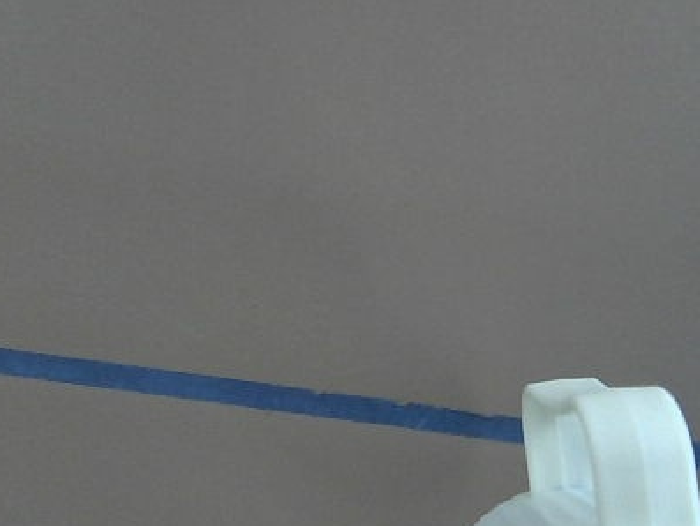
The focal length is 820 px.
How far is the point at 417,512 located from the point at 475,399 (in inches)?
1.93

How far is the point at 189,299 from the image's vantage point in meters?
0.327

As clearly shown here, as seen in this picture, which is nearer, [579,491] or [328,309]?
[579,491]

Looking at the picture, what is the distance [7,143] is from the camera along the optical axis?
33.9cm

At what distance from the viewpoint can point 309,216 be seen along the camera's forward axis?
1.083 ft

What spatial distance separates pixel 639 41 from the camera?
0.335 metres

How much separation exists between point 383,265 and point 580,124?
99 mm

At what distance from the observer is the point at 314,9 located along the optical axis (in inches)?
13.51

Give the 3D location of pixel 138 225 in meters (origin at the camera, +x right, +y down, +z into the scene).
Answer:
(-0.083, -0.015, 0.332)

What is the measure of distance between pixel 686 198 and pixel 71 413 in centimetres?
25.7

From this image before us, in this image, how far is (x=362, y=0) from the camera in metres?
0.343

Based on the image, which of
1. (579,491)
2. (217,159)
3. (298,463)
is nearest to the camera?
(579,491)

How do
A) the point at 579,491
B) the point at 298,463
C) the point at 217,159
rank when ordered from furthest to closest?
the point at 217,159
the point at 298,463
the point at 579,491

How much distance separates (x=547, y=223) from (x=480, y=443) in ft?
0.300

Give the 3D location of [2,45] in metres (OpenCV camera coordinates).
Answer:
(-0.139, -0.087, 0.344)

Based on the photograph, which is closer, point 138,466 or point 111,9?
point 138,466

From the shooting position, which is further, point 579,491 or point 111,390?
point 111,390

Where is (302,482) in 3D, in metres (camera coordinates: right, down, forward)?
(-0.018, 0.085, 0.313)

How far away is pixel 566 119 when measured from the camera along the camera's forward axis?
332 millimetres

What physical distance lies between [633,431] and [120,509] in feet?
0.744

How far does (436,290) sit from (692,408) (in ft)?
0.363

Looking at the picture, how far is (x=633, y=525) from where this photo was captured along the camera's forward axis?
0.474 ft

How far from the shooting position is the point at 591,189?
327 millimetres
